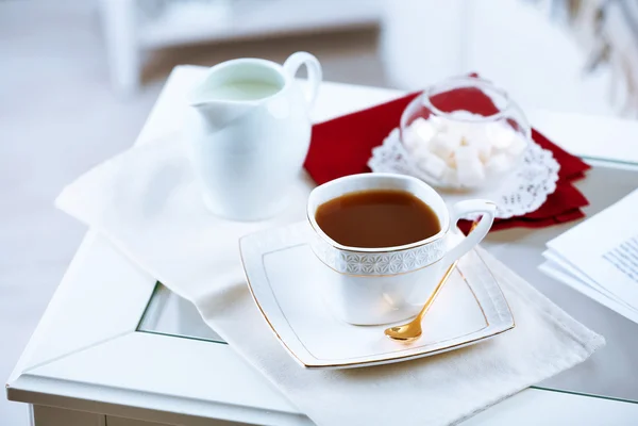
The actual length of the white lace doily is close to 0.132 metres.
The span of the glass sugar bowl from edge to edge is 0.088 metres.
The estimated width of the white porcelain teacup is 0.085 metres.
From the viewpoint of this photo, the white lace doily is 0.862 metres away.
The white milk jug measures 0.079 metres across.
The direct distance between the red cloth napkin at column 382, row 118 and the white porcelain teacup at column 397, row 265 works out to 0.257 metres.
